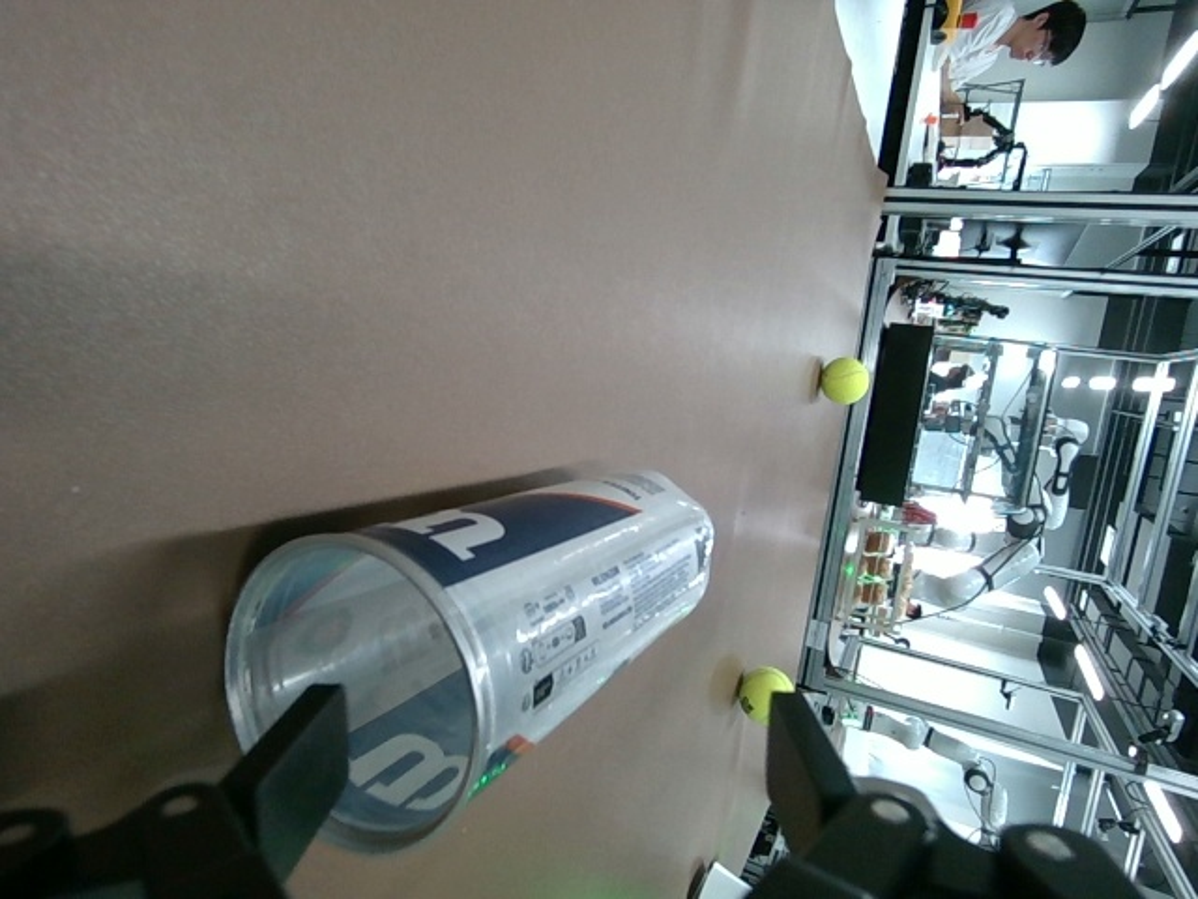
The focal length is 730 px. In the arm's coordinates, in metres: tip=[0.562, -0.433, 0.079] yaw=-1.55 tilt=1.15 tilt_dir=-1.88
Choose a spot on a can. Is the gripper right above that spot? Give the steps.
Can: pixel (468, 626)
Where the gripper would land: (488, 707)
Gap right in the image ≈ 0.004 m
Gap up in the image ≈ 0.018 m
Image right, in the arm's axes = (cos(yaw), sin(yaw)) = (cos(-1.55), sin(-1.55)) = (0.021, -1.000)
Image up, in the arm's axes = (-sin(yaw), cos(yaw)) = (1.000, 0.021)
Move = gap right × image right + gap up × image up = 0.004 × (0.021, -1.000) + 0.018 × (1.000, 0.021) = (0.018, -0.004) m
New position = tip + move = (0.562, -0.433) + (0.018, -0.004) = (0.580, -0.437) m
Length of the move = √(0.018² + (-0.004)²) = 0.018 m
Lined up (within 0.02 m)? 0.018 < 0.02, so yes
